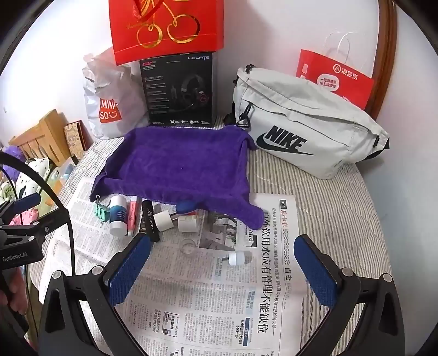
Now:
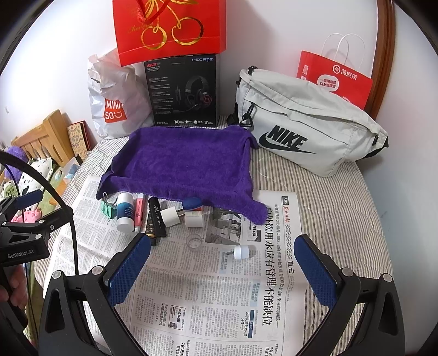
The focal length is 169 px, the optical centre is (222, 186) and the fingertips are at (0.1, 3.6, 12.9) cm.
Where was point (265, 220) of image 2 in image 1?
[261, 224]
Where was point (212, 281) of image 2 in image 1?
[206, 288]
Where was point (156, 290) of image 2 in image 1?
[150, 296]
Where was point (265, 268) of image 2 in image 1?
[261, 275]
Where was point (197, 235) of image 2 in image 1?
[191, 240]
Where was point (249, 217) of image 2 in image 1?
[245, 221]
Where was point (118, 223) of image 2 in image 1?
[111, 226]
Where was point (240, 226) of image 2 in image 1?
[236, 230]
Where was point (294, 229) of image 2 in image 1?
[291, 234]
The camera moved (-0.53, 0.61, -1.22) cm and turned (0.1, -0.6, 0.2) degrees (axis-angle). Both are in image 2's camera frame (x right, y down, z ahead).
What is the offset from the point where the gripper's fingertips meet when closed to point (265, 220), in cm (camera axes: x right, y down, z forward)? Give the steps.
Same point in image 1: (261, 224)
Lens distortion: small
Without the rotation = (261, 224) rotated by (-0.1, 0.6, -0.2) degrees = (263, 224)
Shift in y = 224 - 220 = 4 px, too small to triangulate
Estimated depth ~ 28.6 cm
Right of the camera ~ 7.5 cm
Down from the camera ~ 5.9 cm
Offset = (right, down, depth) - fingertips = (7.5, 5.9, 28.6) - (0.1, 3.6, 12.9) = (7.4, 2.3, 15.7) cm
Would the fingertips close on that exact spot? no
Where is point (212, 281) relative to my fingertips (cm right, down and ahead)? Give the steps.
Same point in image 1: (206, 288)
Lens distortion: too large to triangulate
Estimated depth ~ 22.0 cm
Right of the camera ~ -1.6 cm
Down from the camera ~ 13.9 cm
Offset = (right, down, depth) - fingertips = (-1.6, 13.9, 22.0) - (0.1, 3.6, 12.9) = (-1.7, 10.3, 9.1) cm
Would the fingertips close on that exact spot? no
